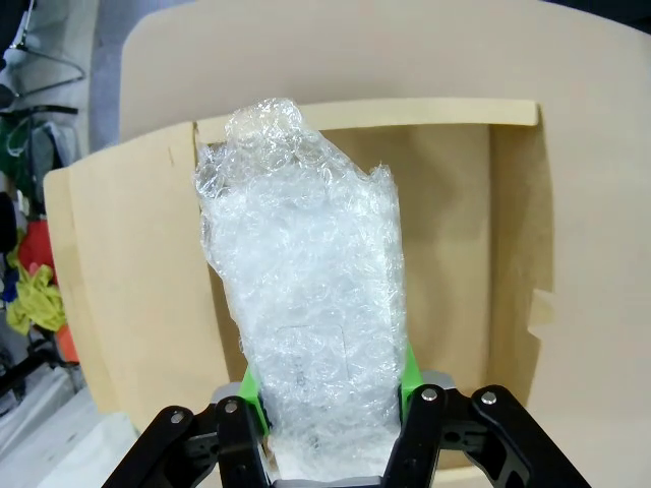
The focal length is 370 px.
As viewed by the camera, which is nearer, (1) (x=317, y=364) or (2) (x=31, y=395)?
(1) (x=317, y=364)

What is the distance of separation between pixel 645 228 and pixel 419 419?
306mm

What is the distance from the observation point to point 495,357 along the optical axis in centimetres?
26.3

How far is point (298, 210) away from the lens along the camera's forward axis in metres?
0.097

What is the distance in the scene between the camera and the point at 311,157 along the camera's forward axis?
95 millimetres

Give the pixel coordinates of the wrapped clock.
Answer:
[306,295]

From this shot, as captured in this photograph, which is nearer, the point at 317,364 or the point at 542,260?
the point at 317,364

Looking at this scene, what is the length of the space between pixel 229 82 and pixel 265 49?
0.123ft

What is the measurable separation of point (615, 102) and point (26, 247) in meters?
1.612

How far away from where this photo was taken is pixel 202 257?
192mm

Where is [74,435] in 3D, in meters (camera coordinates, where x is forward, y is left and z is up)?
(1.064, 0.988, -0.722)

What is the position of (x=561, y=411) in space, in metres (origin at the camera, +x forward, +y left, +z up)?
(0.287, -0.229, -0.158)

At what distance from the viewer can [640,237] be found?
0.803 feet

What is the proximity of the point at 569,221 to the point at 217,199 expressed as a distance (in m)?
0.270

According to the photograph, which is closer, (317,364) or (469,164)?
(317,364)

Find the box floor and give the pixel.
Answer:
(458, 203)

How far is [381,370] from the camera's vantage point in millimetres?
109

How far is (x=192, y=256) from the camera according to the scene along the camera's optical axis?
19.3 centimetres

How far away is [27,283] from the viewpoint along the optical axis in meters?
1.034
